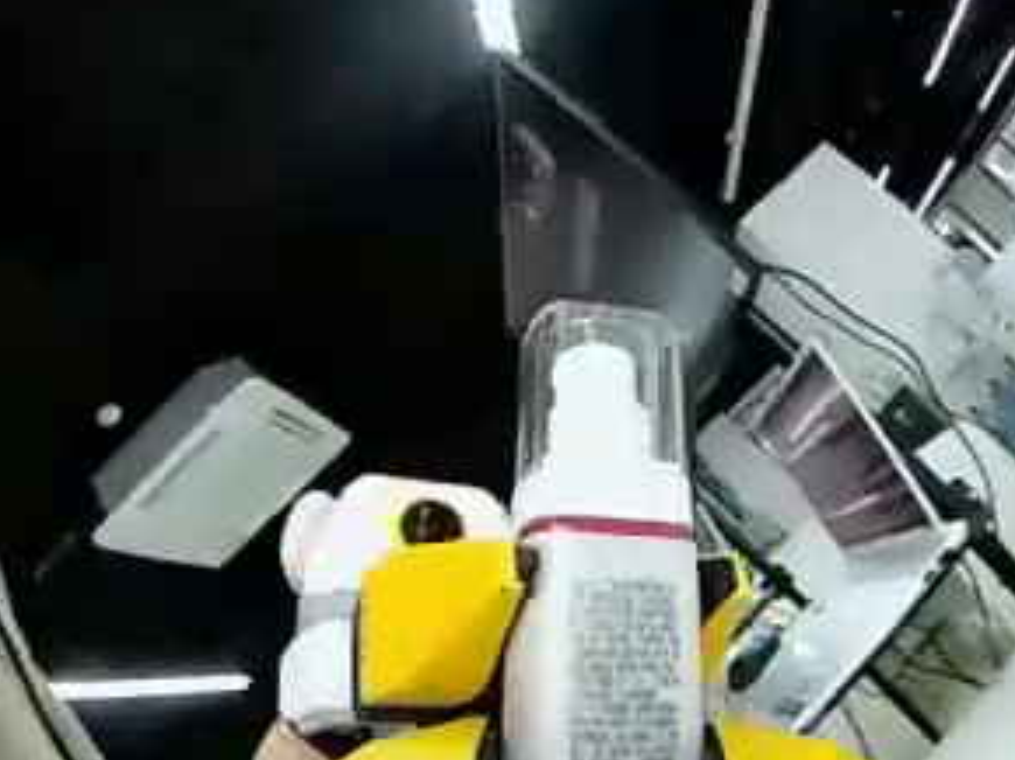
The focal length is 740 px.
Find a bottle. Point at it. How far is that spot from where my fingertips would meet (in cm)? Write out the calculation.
Where the fingertips would meet: pixel (666, 703), depth ≈ 12.8 cm
Bottle: pixel (600, 663), depth ≈ 10.3 cm
Forward = object depth − fingertip depth = 10.3 − 12.8 = -2.5 cm
Right of the fingertips ≈ -1.2 cm
Down from the fingertips ≈ -1.7 cm
Distance = √(forward² + right² + down²) = √((-2.5)² + (-1.2)² + (-1.7)²) = 3.3 cm
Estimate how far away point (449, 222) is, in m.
2.865
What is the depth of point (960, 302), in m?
3.725
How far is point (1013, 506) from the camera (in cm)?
198.3
